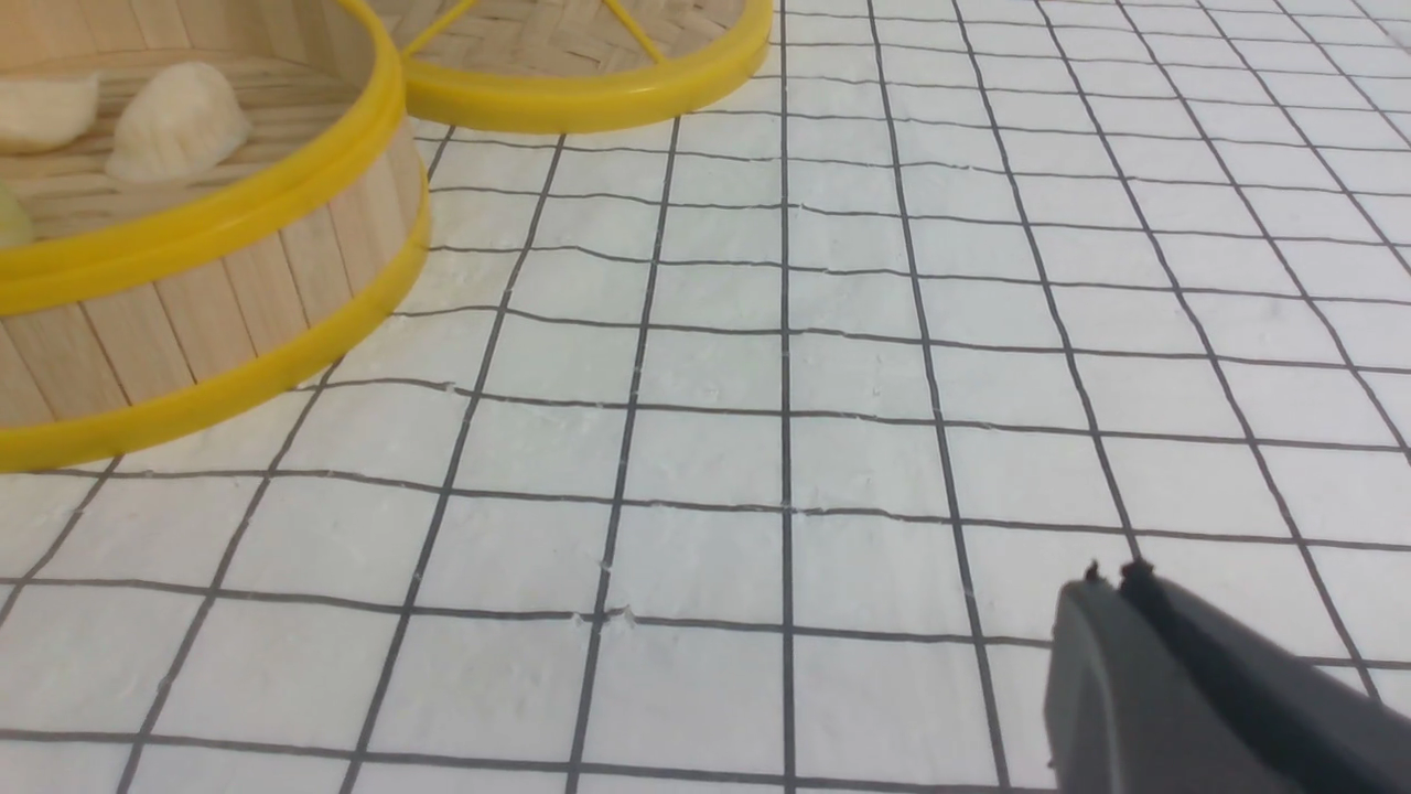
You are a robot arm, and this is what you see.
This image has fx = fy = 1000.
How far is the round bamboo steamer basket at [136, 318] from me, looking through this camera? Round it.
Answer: It's 0.27 meters away.
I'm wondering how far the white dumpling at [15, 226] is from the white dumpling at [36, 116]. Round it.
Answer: Estimated: 0.07 meters.
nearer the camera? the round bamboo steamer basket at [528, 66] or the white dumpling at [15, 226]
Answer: It looks like the white dumpling is nearer.
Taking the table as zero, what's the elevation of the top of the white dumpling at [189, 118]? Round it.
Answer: It reaches 0.05 meters.
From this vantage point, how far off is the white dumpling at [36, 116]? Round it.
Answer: The white dumpling at [36, 116] sits about 0.34 meters away.
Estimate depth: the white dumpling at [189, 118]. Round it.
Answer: That's 0.34 meters.
